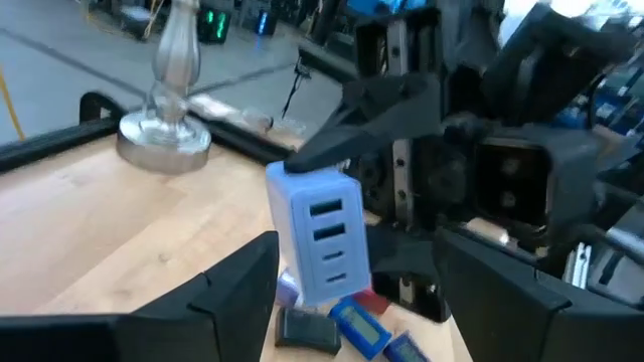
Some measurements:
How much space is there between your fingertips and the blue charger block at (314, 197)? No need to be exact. 2 centimeters
